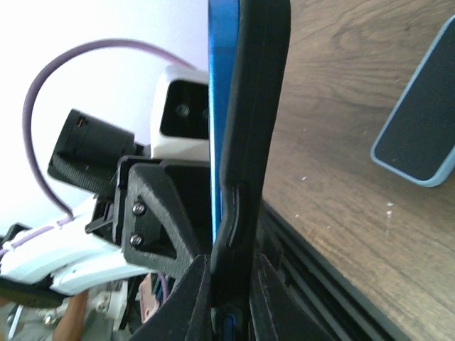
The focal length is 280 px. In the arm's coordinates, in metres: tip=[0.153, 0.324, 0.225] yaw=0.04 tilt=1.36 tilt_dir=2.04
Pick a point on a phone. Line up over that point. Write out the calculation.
Phone: at (414, 145)
Spot straight below the gripper: right of the image
Error right in the image ≈ -0.001 m
Error up in the image ≈ 0.143 m
Image right, in the arm's axes = (cos(yaw), sin(yaw)) = (cos(0.04), sin(0.04)) = (0.999, 0.040)
Image up, in the arm's axes = (-sin(yaw), cos(yaw)) = (-0.040, 0.999)
Move = error right × image right + error up × image up = -0.001 × (0.999, 0.040) + 0.143 × (-0.040, 0.999) = (-0.007, 0.143) m
Target = tip + move = (0.153, 0.324) + (-0.007, 0.143) = (0.146, 0.467) m
Distance to move = √((-0.007)² + 0.143²) = 0.143 m
Lined up already (within 0.02 m)? 0.143 ≥ 0.02, so no
